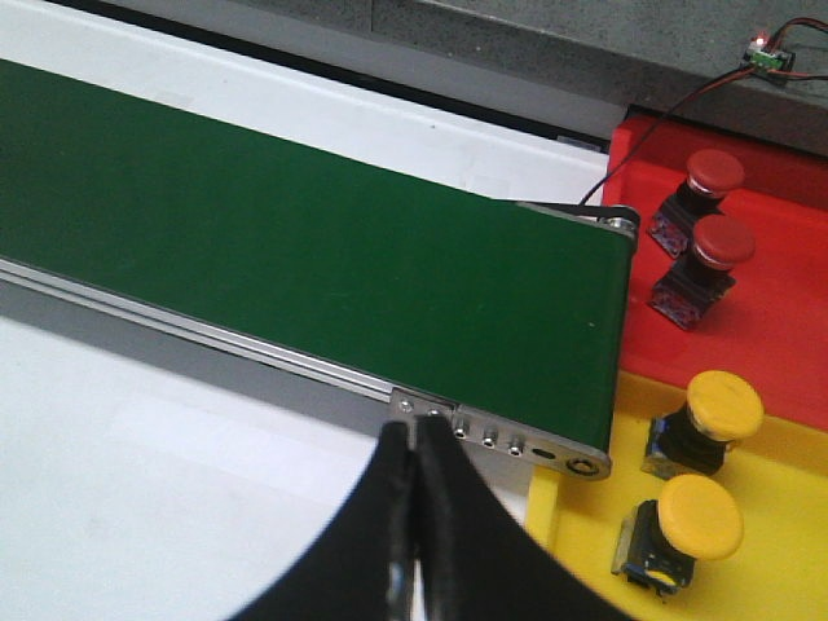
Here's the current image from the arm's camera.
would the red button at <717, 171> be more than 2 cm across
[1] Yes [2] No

1

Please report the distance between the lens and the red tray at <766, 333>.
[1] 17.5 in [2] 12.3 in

1

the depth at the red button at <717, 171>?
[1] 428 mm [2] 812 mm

1

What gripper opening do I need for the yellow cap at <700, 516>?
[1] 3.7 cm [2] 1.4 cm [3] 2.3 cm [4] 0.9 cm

1

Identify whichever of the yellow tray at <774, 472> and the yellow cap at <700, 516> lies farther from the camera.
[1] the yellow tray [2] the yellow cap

1

